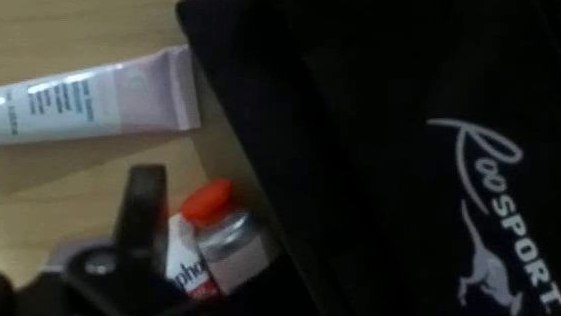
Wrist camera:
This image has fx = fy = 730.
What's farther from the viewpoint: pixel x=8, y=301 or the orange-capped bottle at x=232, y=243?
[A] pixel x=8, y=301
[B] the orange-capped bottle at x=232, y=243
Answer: [B]
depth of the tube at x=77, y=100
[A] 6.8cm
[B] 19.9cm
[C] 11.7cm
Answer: [B]
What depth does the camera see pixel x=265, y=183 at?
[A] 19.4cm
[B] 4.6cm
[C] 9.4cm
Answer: [A]
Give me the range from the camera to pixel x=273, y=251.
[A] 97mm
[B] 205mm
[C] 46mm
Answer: [B]
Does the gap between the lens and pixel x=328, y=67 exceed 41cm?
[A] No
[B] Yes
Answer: [A]
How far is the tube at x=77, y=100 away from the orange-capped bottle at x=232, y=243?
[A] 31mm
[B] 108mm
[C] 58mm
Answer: [C]
